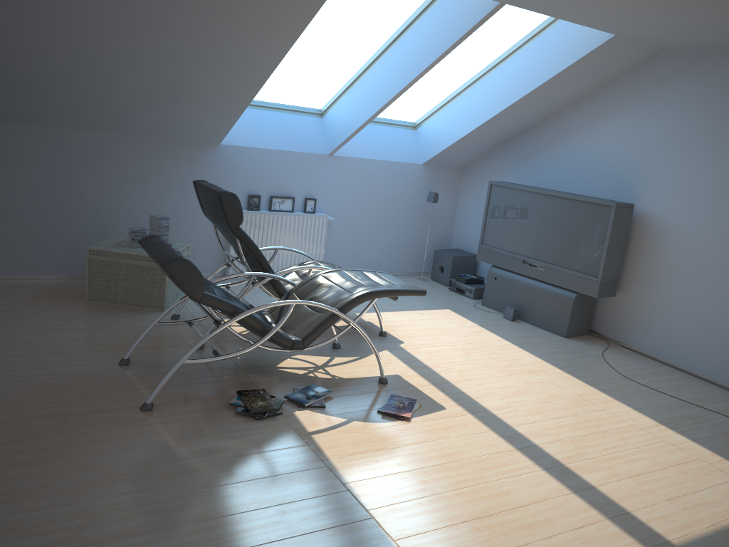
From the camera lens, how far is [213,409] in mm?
3978

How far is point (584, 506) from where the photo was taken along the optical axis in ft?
11.1

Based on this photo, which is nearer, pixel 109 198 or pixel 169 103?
pixel 169 103

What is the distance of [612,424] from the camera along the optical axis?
4.51 m

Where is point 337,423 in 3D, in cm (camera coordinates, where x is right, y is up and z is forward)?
(-17, -95, 400)

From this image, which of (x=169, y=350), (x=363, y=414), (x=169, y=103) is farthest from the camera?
(x=169, y=103)

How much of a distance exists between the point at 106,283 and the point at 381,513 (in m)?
3.76

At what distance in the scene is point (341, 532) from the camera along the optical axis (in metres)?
2.92

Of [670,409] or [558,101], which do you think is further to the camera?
[558,101]

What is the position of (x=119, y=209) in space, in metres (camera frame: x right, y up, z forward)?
(-2.54, 0.67, 6.54)

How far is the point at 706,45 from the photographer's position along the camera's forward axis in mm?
5679

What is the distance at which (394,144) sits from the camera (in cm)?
814

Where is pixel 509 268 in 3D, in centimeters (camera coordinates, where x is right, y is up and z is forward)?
(164, 5, 715)

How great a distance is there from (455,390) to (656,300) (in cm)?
262

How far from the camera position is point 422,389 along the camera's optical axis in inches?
185

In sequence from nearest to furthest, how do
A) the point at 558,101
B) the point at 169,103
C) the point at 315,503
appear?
the point at 315,503 < the point at 169,103 < the point at 558,101

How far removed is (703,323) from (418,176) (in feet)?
12.8

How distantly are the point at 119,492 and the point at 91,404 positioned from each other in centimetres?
100

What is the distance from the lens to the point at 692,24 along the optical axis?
496cm

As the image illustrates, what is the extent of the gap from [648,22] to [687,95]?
112 cm

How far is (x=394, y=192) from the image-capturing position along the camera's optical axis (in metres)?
8.17

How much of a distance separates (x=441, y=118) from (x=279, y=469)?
5631 mm
